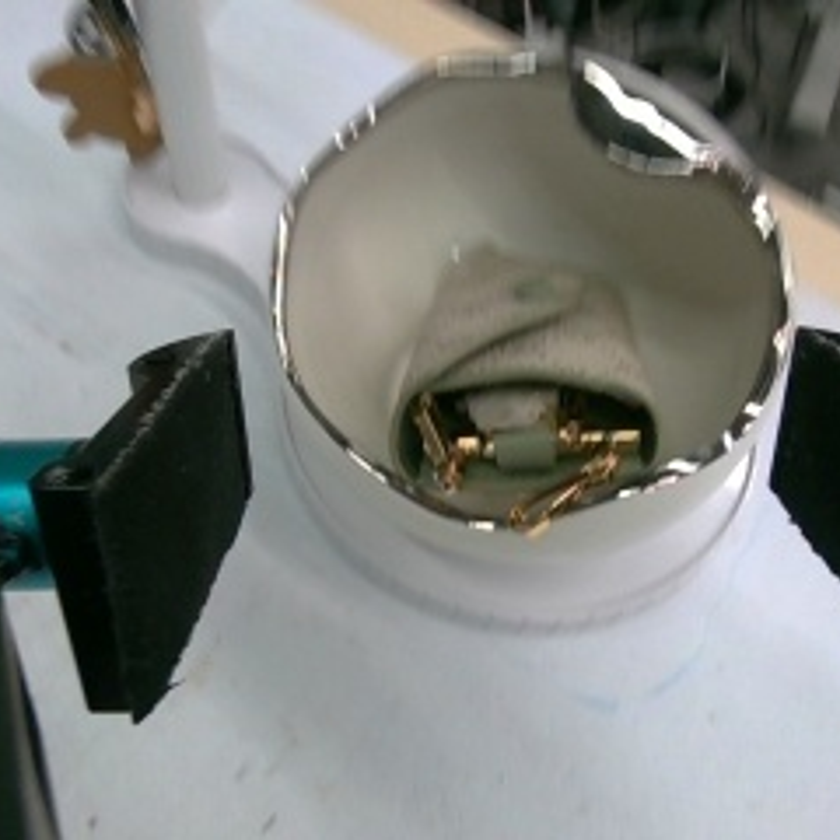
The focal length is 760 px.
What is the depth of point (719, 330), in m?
0.185
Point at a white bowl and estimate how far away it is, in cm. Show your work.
Position in the image: (463, 166)
Endpoints: (533, 57), (533, 621)
Size in pixels = 621 - 57 = 564 px
Real size ~ 15.5 cm
Distance = focal length * real size / size in pixels = 760 * 15.5 / 564 = 20.9 cm
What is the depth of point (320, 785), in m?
0.204
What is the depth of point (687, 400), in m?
0.184
